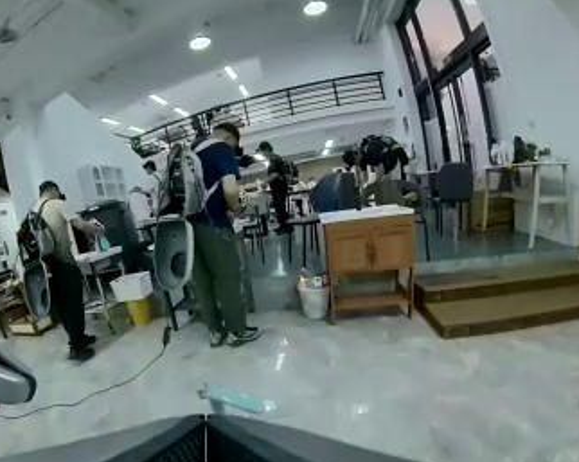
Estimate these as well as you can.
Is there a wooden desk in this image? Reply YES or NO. YES
